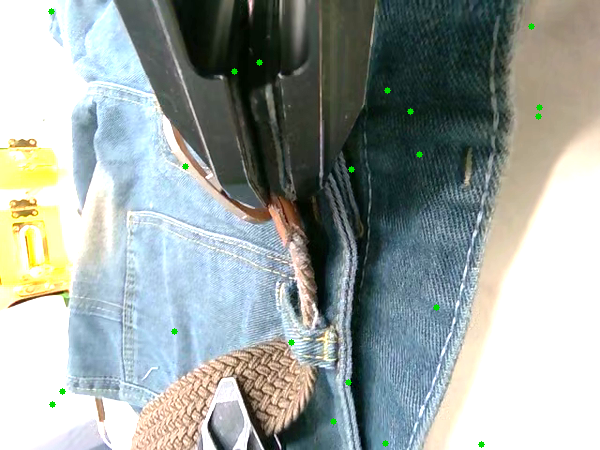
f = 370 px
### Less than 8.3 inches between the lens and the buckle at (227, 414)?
yes

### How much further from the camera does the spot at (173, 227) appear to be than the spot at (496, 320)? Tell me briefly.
About 5 inches further away.

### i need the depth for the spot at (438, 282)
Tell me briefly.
Maybe 4 inches.

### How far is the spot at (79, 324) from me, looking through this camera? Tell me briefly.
The depth is 13 inches.

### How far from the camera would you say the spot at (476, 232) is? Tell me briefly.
It's roughly 3 inches from the lens.

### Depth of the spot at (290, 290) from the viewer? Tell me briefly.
It's roughly 4 inches from the lens.

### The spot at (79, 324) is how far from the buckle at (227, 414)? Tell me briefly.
About 11 inches apart.

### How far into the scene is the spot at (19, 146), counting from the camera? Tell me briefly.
Close to 18 inches.

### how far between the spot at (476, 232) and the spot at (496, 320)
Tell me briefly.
Around 1 inch.

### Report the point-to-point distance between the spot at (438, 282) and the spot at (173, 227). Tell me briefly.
The distance is about 7 inches.

